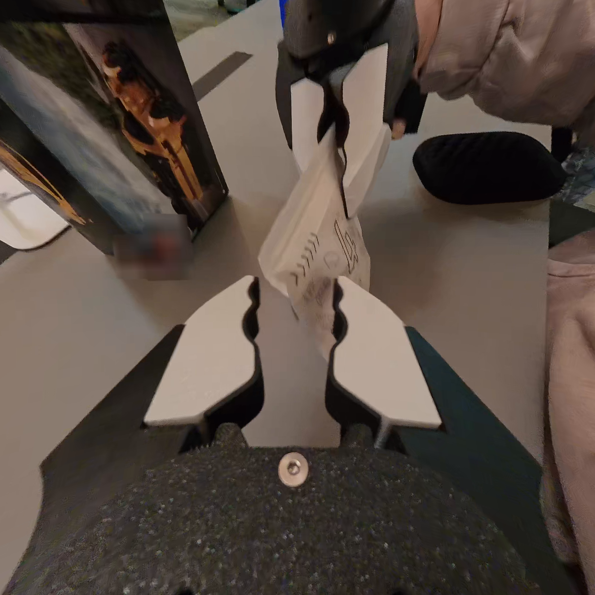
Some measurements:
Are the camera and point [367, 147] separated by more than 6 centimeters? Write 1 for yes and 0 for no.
1

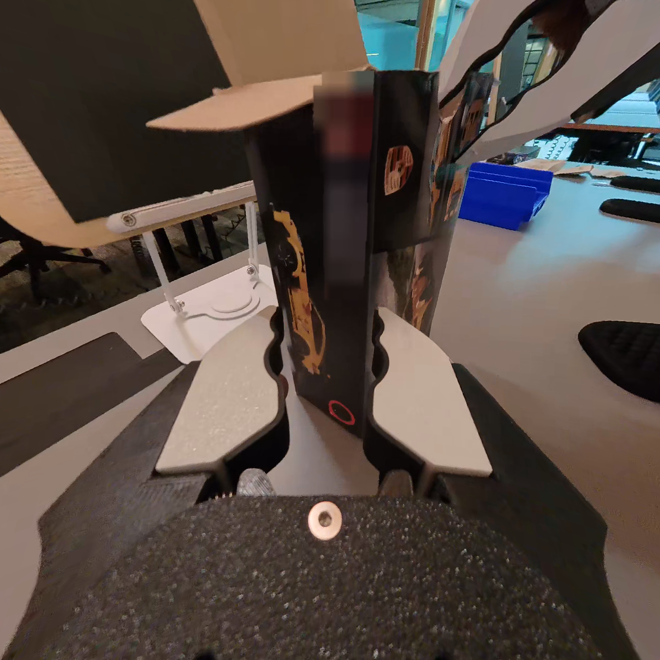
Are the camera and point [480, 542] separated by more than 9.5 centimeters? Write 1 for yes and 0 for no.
0

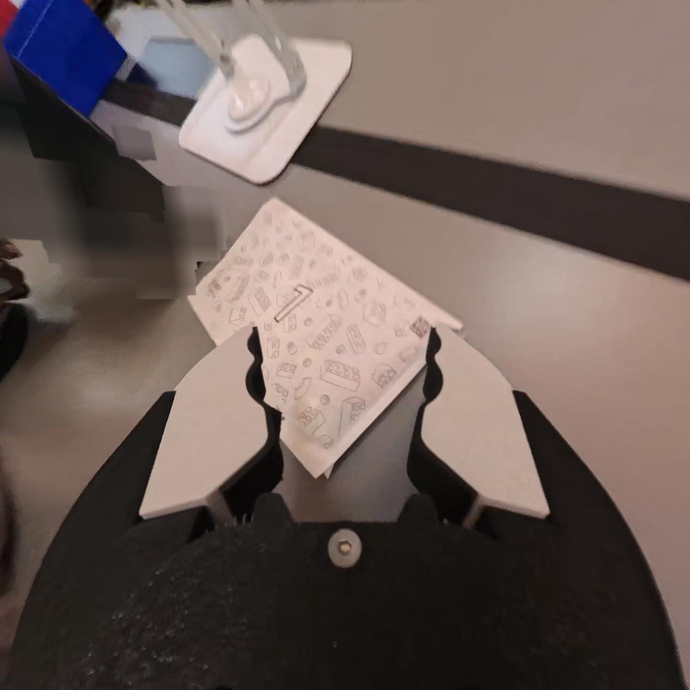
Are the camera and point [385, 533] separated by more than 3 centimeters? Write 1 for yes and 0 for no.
1

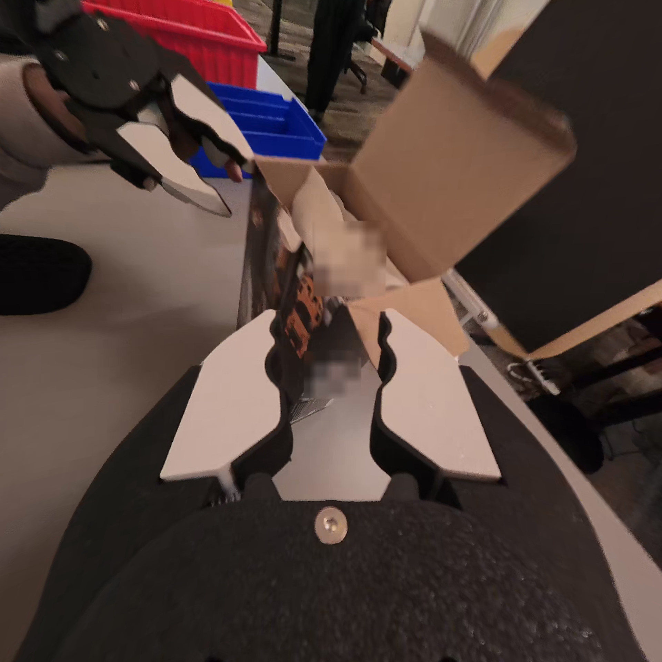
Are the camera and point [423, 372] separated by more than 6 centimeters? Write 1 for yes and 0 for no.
1

